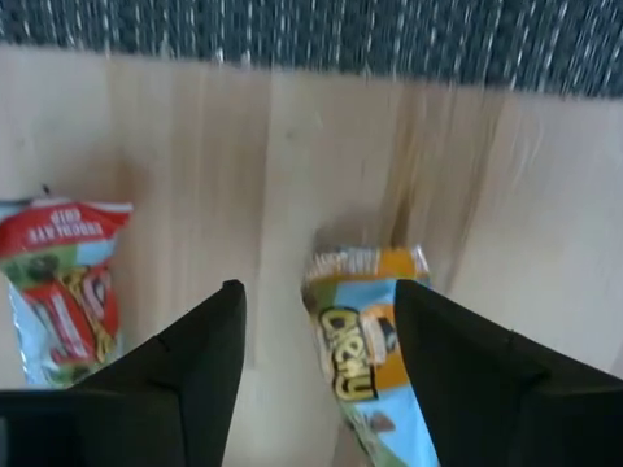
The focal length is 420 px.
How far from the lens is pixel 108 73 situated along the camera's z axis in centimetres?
10.7

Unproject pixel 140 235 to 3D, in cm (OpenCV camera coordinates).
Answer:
(-5.2, 0.1, 12.7)

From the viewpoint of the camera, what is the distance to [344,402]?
0.415ft

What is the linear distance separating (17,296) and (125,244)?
3.3 centimetres

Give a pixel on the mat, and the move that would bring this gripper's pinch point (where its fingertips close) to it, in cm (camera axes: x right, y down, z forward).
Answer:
(397, 38), offset (1.6, -6.5, -0.8)

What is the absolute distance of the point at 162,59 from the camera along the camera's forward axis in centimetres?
10.6

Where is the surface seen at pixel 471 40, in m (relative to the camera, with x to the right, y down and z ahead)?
(0.038, -0.046, 0.101)

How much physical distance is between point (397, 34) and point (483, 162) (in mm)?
40

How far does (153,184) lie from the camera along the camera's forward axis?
0.394ft

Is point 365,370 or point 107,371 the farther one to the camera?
point 365,370

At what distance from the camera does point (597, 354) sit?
5.48 inches

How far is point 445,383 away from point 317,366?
0.230ft

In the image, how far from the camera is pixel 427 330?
8.9 centimetres

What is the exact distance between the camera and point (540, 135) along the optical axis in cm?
11.1

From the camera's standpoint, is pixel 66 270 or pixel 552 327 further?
pixel 552 327

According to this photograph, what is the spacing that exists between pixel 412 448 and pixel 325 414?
0.035m

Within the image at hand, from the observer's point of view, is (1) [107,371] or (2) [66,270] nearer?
(1) [107,371]

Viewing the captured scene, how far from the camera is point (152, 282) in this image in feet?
0.441
